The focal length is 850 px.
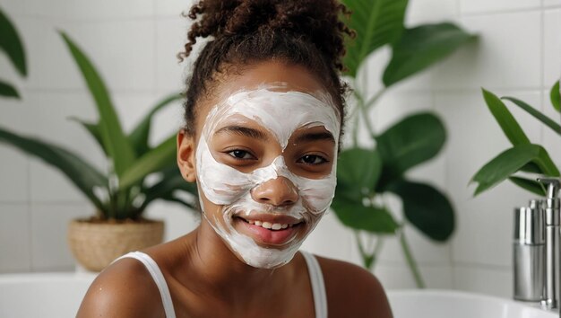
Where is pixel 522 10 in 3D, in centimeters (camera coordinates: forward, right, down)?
(169, 48, -29)

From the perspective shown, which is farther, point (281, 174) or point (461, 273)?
point (461, 273)

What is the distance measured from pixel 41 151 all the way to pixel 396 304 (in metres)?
0.75

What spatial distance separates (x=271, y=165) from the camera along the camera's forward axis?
39.5 inches

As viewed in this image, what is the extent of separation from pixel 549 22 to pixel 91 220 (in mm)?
1003

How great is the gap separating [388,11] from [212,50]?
690 mm

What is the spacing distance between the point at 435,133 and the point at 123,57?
0.86m

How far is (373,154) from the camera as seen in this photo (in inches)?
66.9

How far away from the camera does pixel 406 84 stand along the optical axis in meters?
1.86

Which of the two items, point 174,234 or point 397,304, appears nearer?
point 397,304

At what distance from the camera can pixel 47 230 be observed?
2.17m

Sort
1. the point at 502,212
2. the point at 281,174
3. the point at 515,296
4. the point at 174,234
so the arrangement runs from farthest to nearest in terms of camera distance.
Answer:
the point at 174,234
the point at 502,212
the point at 515,296
the point at 281,174

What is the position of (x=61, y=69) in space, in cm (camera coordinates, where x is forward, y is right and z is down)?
(218, -56, -23)

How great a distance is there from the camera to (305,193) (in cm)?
102

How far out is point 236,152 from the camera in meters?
1.02

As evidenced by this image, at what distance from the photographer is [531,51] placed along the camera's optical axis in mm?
1680

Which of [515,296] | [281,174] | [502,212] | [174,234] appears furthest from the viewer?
[174,234]

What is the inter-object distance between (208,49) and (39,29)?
1.21 metres

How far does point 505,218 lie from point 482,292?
0.18 m

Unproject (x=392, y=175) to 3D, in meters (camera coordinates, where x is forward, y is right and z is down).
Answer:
(1.76, 0.23, 0.03)

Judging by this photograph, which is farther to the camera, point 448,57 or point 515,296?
point 448,57

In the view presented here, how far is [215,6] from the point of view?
111 centimetres

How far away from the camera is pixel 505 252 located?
175 centimetres
